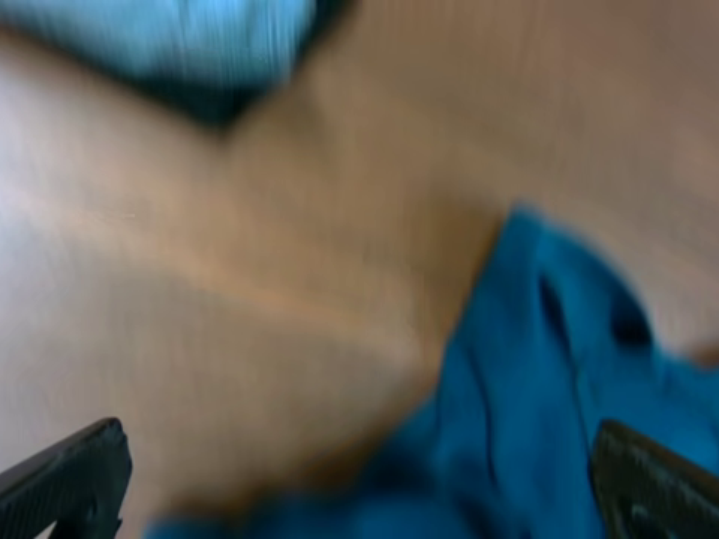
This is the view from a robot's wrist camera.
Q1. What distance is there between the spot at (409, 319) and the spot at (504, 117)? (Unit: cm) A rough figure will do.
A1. roughly 14 cm

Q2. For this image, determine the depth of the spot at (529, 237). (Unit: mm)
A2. roughly 288 mm

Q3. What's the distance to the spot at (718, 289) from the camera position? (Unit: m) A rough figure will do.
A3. roughly 0.38 m

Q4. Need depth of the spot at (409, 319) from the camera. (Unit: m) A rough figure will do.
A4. roughly 0.27 m

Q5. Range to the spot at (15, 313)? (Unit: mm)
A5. roughly 197 mm

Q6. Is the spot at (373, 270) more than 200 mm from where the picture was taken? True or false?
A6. true

